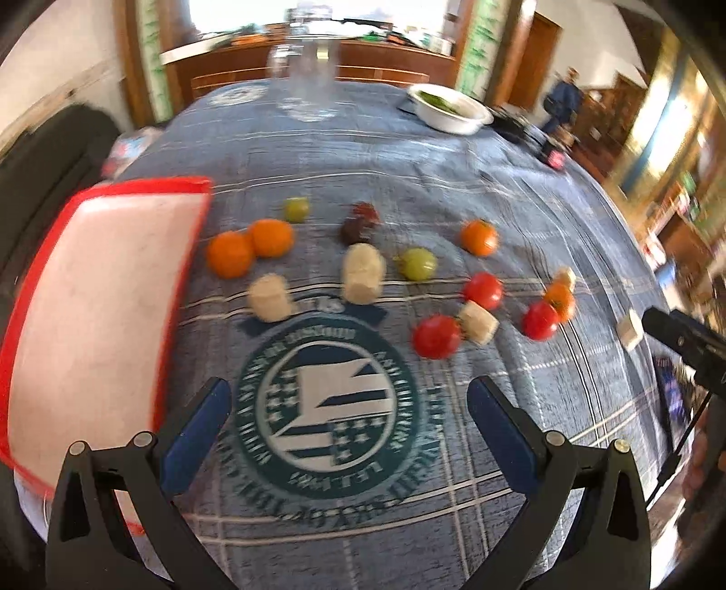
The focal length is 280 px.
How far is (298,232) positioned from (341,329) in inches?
3.90

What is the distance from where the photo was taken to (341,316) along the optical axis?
19.8 cm

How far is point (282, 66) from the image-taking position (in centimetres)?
29.1

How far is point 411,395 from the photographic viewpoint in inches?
6.73

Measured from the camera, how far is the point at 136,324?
16.9 cm

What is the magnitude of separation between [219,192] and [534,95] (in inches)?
213.32

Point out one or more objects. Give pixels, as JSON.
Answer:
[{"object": "red-rimmed white tray", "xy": [82, 291]}]

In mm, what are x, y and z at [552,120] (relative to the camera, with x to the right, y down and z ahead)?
(2278, -1983, 2027)

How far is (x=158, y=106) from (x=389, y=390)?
166.6cm

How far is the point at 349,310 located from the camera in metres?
0.201

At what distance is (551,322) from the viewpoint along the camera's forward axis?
0.182m

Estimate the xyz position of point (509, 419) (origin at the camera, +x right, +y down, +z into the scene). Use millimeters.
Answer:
(52, 39, 73)

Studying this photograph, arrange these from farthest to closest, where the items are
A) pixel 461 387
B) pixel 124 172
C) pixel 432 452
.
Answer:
1. pixel 124 172
2. pixel 461 387
3. pixel 432 452

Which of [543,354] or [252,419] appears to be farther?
[543,354]

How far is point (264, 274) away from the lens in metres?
0.211

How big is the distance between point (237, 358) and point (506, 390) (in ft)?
0.624

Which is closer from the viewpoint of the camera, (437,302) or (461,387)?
(461,387)

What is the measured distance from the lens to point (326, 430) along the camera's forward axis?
0.508ft
